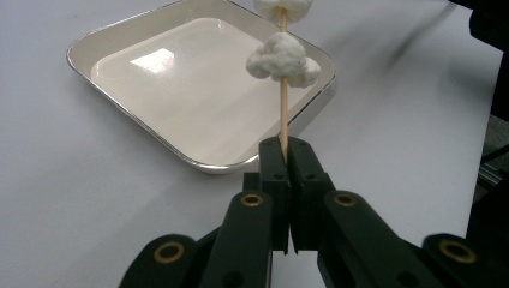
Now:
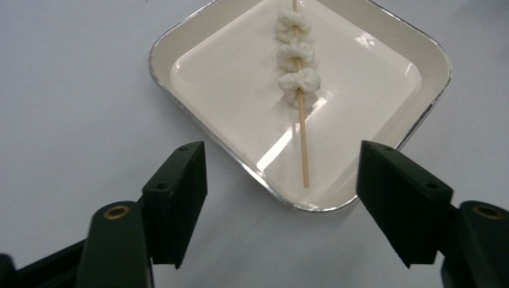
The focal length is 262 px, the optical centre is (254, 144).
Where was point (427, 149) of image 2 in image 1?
[324, 130]
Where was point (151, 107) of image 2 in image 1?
[68, 95]
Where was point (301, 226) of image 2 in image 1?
[210, 191]
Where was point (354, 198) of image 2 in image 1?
[255, 158]
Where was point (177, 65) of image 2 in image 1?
[99, 63]
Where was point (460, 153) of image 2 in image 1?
[350, 132]
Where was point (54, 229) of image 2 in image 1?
out of view
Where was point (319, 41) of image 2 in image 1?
[234, 52]
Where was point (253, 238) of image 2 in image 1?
[161, 203]
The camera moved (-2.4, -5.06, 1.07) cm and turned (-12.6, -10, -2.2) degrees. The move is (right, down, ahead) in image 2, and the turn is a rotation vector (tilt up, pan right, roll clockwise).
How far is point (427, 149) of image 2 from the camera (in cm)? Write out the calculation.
Same point in image 1: (324, 130)
Lens distortion: small
With the camera's turn undone = (324, 130) rotated by (12.6, 10, 2.2) degrees = (382, 71)
Shift in y = 71 - 149 = -78 px
Pixels from centre = 71 - 144 = -73 px
Depth = (focal length * move down - pixels from centre * move ahead) / shift = (262 * (-5.06) - (-73) * 1.07) / (-78) = (-1325.72 - (-78.11)) / (-78) = -1247.61 / (-78) = 16.0 cm
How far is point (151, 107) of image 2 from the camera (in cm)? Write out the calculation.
Same point in image 1: (68, 95)
Lens distortion: small
With the camera's turn undone = (68, 95) rotated by (12.6, 10, 2.2) degrees = (123, 34)
Shift in y = 34 - 107 = -73 px
Pixels from centre = 34 - 144 = -110 px
Depth = (focal length * move down - pixels from centre * move ahead) / shift = (262 * (-5.06) - (-110) * 1.07) / (-73) = (-1325.72 - (-117.7)) / (-73) = -1208.02 / (-73) = 16.5 cm
